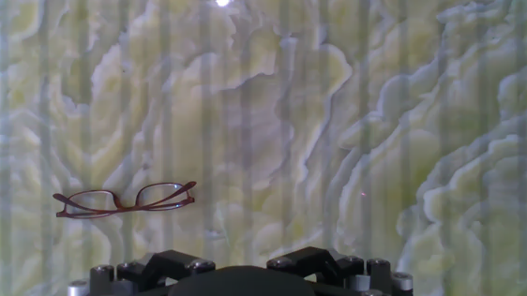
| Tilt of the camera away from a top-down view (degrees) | 4 |
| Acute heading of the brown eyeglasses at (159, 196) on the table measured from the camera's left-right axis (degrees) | 6 |
